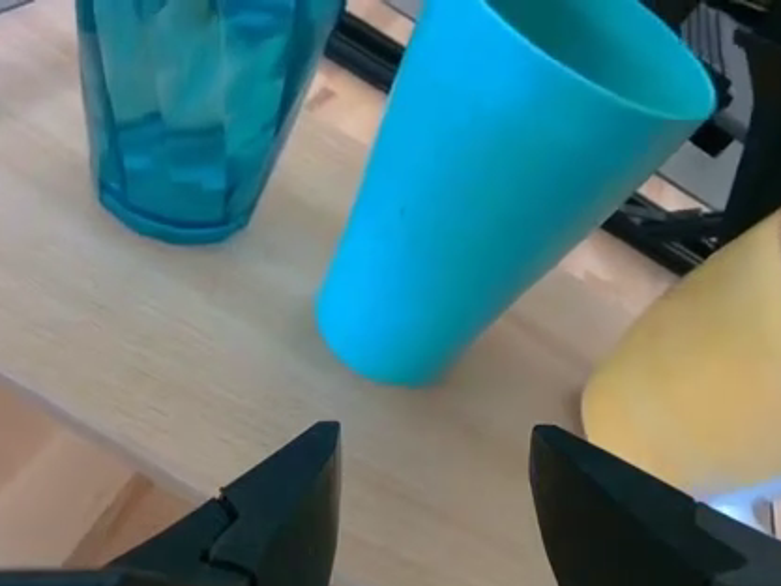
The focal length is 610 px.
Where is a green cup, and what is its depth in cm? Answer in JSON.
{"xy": [512, 178], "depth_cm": 15.0}
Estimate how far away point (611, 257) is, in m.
0.61
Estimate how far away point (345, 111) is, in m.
0.57
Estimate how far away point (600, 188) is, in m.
0.15
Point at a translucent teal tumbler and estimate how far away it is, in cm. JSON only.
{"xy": [190, 105], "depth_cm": 18.4}
